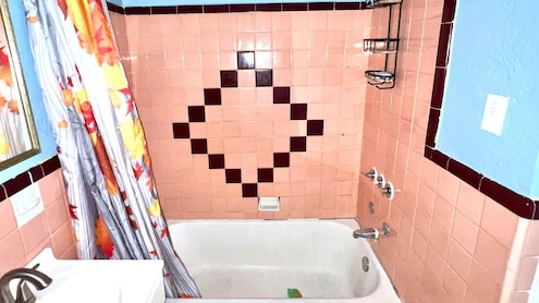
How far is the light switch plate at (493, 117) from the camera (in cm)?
82.2
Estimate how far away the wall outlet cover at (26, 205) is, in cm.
94.9
